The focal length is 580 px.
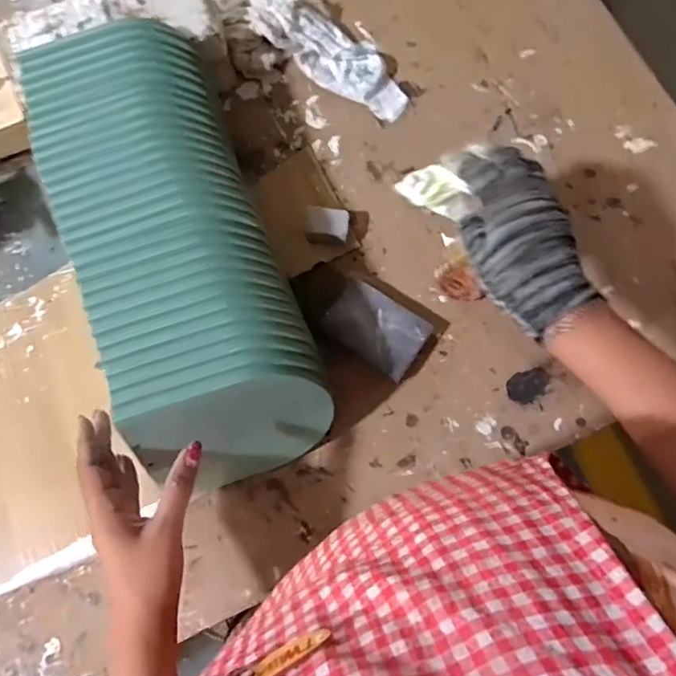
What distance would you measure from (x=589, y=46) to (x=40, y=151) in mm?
630

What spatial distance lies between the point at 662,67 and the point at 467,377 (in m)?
1.896

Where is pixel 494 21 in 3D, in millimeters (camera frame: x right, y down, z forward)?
(194, -393, 717)

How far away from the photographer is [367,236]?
2.167ft

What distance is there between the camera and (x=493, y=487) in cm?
27.2

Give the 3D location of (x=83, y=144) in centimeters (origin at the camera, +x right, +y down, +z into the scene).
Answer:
(-23.9, -18.2, 54.4)

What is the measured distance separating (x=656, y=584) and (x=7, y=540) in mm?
582

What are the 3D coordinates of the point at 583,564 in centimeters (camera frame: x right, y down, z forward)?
(9.2, 8.5, 22.0)

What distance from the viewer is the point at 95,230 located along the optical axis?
20.11 inches

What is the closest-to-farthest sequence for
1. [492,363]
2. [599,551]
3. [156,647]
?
[599,551]
[156,647]
[492,363]

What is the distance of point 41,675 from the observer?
0.538 m

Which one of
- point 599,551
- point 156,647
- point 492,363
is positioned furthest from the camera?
point 492,363

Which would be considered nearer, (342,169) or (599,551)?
(599,551)

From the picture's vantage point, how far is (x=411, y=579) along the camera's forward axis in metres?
0.230

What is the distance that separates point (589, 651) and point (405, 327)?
419 mm

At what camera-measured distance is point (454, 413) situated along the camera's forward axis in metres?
0.594

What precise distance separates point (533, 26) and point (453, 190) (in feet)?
1.290

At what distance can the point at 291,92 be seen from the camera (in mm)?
708

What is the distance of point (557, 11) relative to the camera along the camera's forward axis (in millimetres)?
716

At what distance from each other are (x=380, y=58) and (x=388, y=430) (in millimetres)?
438

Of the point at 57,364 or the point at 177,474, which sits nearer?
the point at 177,474

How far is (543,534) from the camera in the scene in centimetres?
23.4

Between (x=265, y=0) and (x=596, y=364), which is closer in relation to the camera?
(x=596, y=364)
